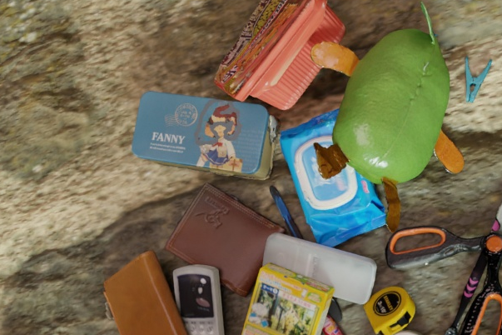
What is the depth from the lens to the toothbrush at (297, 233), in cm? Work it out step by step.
Opposite edges: (274, 185), (339, 322)
Real size across the view ≈ 18.4 cm
Size in the image = √((339 - 274)² + (322 - 185)²) = 152 px
Focal length ≈ 760 px
Distance = focal length · real size / size in the image = 760 · 18.4 / 152 = 92.0 cm
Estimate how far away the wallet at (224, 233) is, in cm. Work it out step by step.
Opposite edges: (183, 216), (262, 264)
Real size across the view ≈ 11.5 cm
Size in the image = √((262 - 183)² + (264 - 216)²) = 92 px
Distance = focal length · real size / size in the image = 760 · 11.5 / 92 = 95.0 cm
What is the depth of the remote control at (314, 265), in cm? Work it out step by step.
Opposite edges: (263, 252), (374, 283)
Real size across the view ≈ 13.5 cm
Size in the image = √((374 - 263)² + (283 - 252)²) = 115 px
Distance = focal length · real size / size in the image = 760 · 13.5 / 115 = 89.2 cm
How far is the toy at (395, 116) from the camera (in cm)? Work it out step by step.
Opposite edges: (392, 31), (392, 230)
Real size across the view ≈ 22.1 cm
Size in the image = 230 - 31 = 199 px
Distance = focal length · real size / size in the image = 760 · 22.1 / 199 = 84.4 cm
